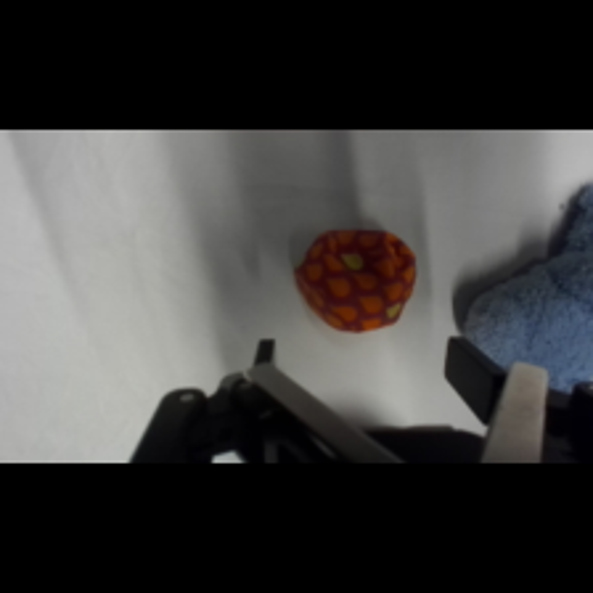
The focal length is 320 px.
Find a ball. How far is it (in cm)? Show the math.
Location: (356, 279)
Edges: (297, 281), (414, 281)
Apparent size = 414 - 297 = 117 px
Real size: about 6.6 cm
Distance from the camera = focal length * real size / apparent size = 320 * 6.6 / 117 = 18.1 cm
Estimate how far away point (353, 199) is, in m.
0.213
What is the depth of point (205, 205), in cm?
21.0
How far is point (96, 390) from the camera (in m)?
0.235
